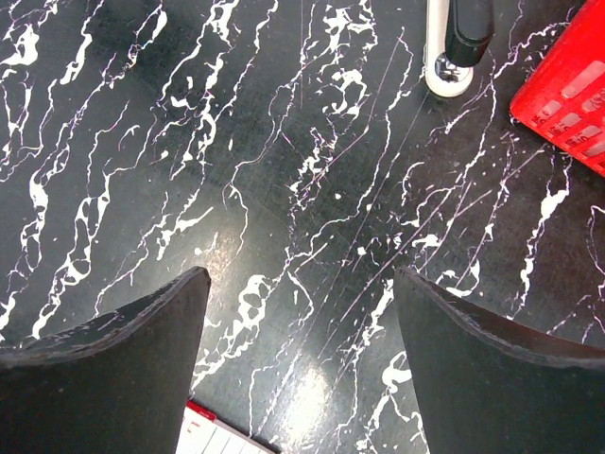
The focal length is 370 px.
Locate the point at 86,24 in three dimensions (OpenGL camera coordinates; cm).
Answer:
(-20.5, 19.2, -34.1)

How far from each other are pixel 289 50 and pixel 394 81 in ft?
0.312

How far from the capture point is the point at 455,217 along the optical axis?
29.7 centimetres

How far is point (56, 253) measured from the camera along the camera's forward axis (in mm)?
324

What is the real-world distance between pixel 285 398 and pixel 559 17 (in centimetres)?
38.6

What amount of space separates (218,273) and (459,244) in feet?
0.649

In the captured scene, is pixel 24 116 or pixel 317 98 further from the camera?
pixel 24 116

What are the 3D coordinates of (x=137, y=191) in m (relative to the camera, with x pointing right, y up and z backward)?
(-0.147, 0.035, -0.322)

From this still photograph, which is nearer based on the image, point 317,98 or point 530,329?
point 530,329

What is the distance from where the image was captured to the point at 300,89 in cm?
31.7

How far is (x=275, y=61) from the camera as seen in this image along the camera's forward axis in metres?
0.321

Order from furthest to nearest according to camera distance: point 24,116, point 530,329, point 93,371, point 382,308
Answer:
point 24,116, point 382,308, point 530,329, point 93,371

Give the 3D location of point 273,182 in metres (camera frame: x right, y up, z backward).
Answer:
(-0.027, 0.041, -0.312)

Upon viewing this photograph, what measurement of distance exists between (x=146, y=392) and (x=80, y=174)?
0.998 ft

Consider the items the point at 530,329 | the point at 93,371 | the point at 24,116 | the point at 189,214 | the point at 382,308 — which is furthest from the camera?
the point at 24,116

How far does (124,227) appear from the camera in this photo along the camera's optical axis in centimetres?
32.0

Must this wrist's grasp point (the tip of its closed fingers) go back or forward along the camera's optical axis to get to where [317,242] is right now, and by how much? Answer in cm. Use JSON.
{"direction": "forward", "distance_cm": 15.6}

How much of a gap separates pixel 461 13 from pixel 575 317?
0.240 meters

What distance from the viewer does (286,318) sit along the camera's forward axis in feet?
0.990

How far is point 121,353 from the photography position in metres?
0.075

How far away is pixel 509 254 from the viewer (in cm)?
29.1

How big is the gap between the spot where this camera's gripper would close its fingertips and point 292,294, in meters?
0.157

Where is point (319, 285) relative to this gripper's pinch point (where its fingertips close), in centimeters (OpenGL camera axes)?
(1.3, -2.5, -15.3)

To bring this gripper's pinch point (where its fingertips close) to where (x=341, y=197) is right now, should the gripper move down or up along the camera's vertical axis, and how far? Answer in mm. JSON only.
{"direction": "up", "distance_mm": 47}

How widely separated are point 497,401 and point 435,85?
0.284 m

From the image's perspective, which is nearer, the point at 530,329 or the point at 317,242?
the point at 530,329

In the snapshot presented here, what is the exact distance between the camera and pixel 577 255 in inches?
11.28
